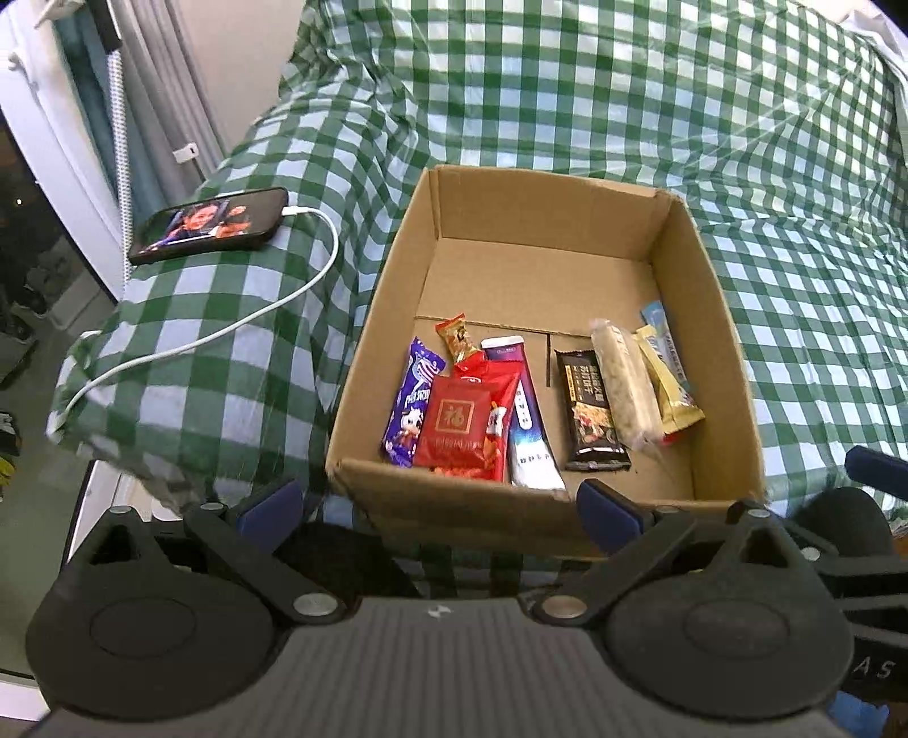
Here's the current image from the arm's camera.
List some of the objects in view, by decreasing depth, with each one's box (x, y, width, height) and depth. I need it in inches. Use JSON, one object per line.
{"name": "cardboard box", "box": [326, 166, 438, 390], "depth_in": 18.4}
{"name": "blue snack packet", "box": [641, 300, 50, 92], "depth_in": 15.4}
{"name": "red snack packet", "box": [434, 353, 88, 128], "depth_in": 13.8}
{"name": "blue snack packet", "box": [382, 338, 64, 129], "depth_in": 12.9}
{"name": "red snack packet", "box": [413, 376, 79, 93], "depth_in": 12.7}
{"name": "black smartphone", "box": [129, 188, 159, 77], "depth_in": 12.6}
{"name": "black snack packet", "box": [556, 350, 75, 122], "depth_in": 12.4}
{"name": "yellow sachet", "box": [634, 325, 71, 111], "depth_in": 12.3}
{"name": "green checkered tablecloth", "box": [54, 0, 854, 511], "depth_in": 10.7}

